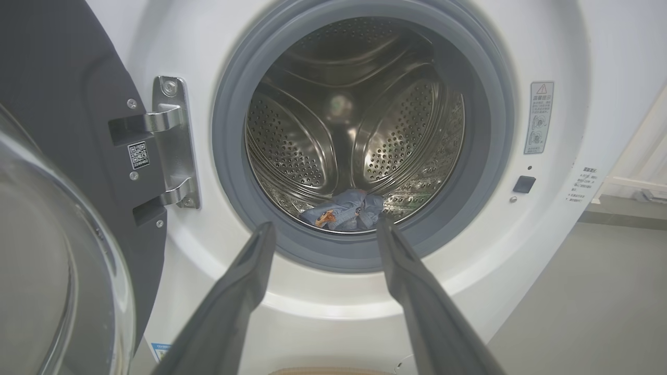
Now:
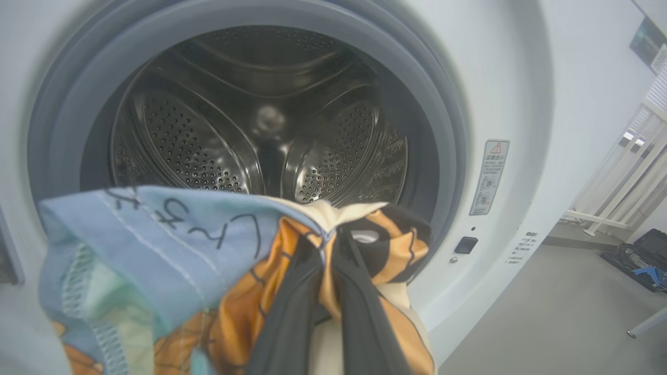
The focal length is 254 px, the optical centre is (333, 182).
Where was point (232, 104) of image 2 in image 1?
[310, 97]
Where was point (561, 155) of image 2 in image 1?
[606, 89]
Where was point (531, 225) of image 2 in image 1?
[588, 161]
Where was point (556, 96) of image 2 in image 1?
[588, 36]
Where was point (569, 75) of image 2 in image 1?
[597, 17]
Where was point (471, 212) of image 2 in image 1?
[525, 151]
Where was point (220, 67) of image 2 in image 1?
[300, 67]
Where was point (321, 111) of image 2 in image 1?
[384, 94]
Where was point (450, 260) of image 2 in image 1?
[510, 200]
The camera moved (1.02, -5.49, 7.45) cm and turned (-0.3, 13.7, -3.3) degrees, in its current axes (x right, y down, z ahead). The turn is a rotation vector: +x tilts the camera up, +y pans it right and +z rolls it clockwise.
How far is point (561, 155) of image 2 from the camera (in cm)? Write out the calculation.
Same point in image 1: (606, 89)
Lens distortion: too large to triangulate
Estimated depth ~ 21.3 cm
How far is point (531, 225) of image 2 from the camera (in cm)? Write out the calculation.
Same point in image 1: (588, 161)
Lens distortion: too large to triangulate
Estimated depth ~ 25.0 cm
